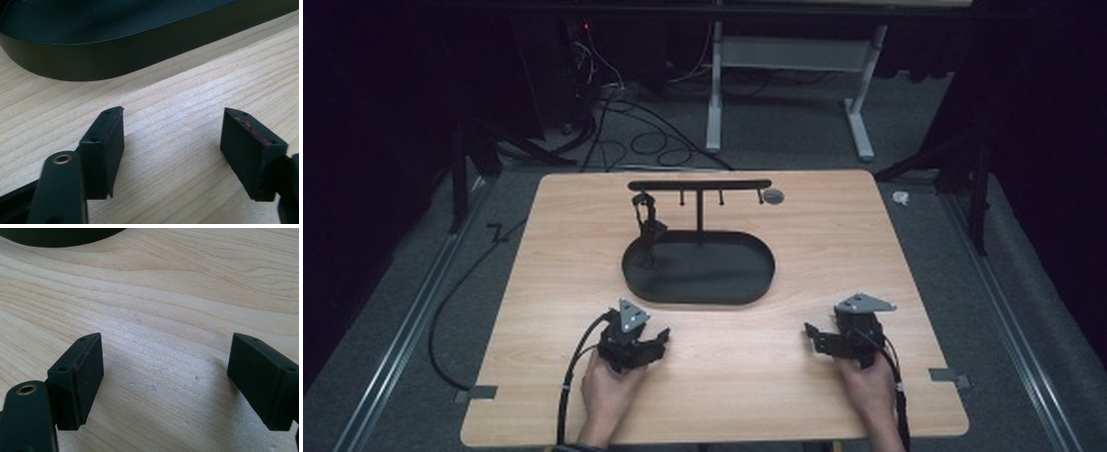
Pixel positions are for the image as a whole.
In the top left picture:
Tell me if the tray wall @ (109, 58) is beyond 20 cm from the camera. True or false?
False.

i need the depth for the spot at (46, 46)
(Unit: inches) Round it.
4 in.

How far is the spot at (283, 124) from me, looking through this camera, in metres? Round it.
0.11 m.

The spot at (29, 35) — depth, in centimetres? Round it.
15 cm.

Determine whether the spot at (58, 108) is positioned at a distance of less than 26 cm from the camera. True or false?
True.

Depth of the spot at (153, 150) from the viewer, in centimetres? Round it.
11 cm.

